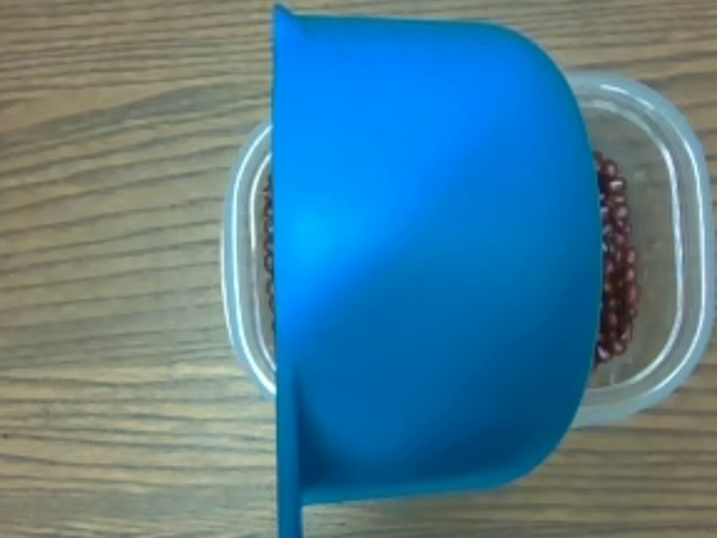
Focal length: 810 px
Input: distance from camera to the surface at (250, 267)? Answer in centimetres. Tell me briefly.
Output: Looks like 27.5 cm.
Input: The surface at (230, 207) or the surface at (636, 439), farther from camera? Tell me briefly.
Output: The surface at (636, 439).
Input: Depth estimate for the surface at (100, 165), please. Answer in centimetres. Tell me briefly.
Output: Looks like 35.0 cm.
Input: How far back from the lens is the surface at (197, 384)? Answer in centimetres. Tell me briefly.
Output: 34.3 cm.
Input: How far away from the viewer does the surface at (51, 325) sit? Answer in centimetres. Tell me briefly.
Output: 34.7 cm or so.
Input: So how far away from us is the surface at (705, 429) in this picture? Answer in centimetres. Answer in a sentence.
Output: Its depth is about 33.2 cm.
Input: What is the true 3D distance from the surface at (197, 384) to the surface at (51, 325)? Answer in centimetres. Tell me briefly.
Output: 7.0 cm or so.
